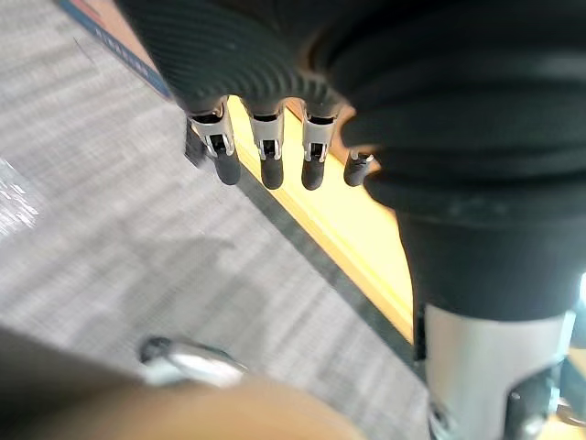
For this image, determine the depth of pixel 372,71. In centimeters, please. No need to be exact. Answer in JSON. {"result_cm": 6}
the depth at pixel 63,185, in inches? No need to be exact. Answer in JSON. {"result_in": 21}
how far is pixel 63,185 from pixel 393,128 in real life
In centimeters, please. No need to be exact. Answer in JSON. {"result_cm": 68}
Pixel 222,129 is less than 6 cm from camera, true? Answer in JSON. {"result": false}
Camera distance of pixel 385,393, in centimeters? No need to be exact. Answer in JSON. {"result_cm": 65}
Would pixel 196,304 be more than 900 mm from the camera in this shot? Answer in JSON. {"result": false}
